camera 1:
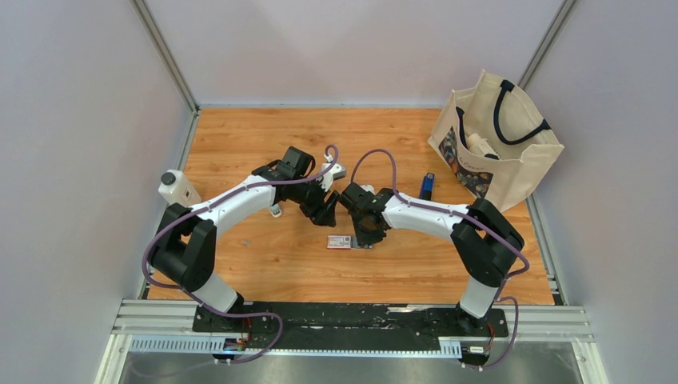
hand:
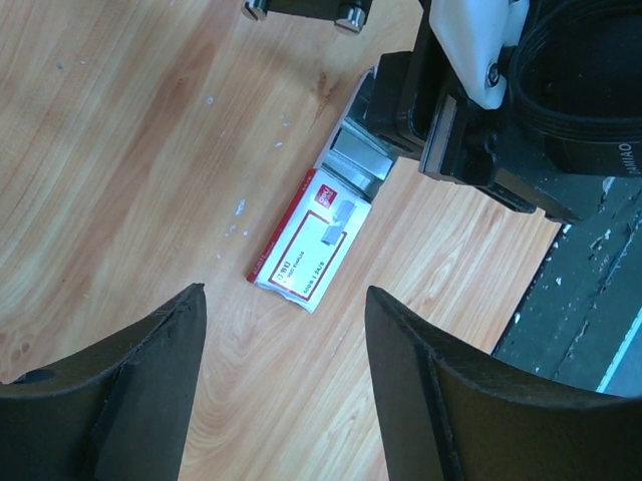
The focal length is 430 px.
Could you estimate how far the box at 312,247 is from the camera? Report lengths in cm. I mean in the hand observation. 22.8
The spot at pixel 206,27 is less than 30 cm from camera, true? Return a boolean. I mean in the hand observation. true
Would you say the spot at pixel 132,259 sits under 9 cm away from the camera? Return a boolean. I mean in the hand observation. false
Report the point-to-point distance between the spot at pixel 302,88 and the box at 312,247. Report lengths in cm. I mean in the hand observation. 8.2
